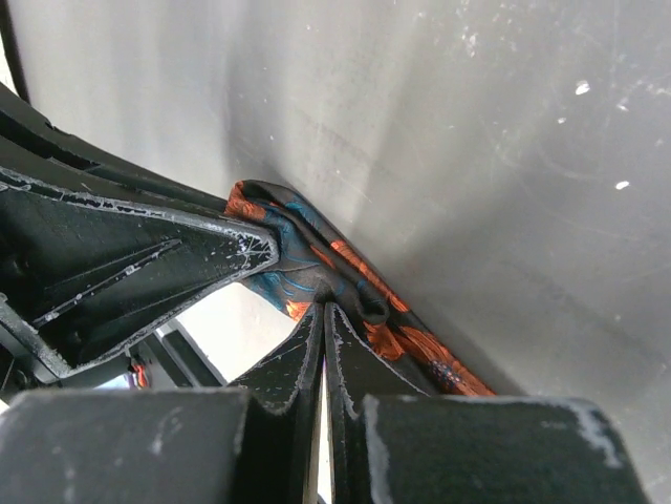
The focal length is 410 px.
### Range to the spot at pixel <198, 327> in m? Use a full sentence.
Measured from the camera, the spot at pixel <198, 327> is 0.262 m away.

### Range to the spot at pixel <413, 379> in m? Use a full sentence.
Measured from the camera, the spot at pixel <413, 379> is 0.128 m away.

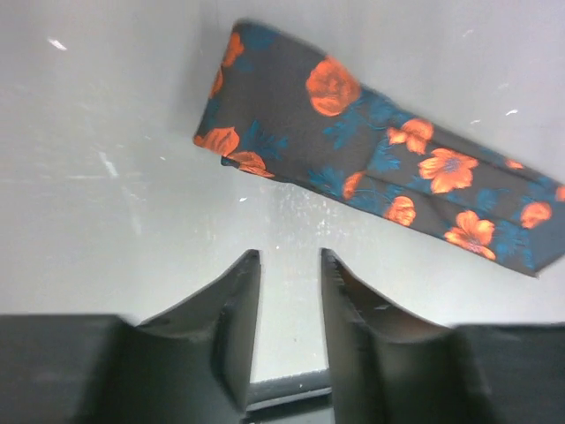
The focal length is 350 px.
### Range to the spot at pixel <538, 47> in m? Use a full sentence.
Measured from the camera, the spot at pixel <538, 47> is 0.228 m away.

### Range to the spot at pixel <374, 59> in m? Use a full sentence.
Measured from the camera, the spot at pixel <374, 59> is 0.203 m away.

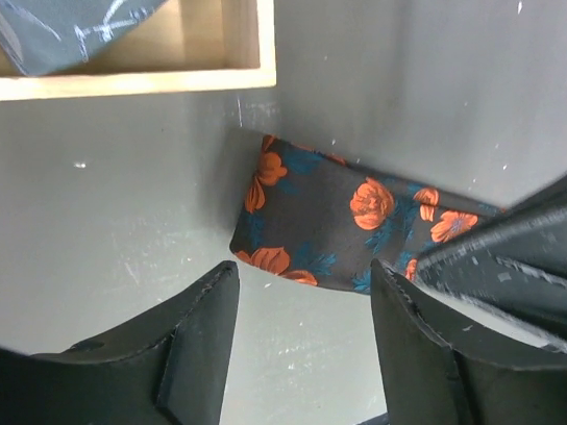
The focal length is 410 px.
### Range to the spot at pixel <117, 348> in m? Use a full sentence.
Measured from the camera, the spot at pixel <117, 348> is 0.073 m away.

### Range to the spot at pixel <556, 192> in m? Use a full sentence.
Measured from the camera, the spot at pixel <556, 192> is 0.147 m away.

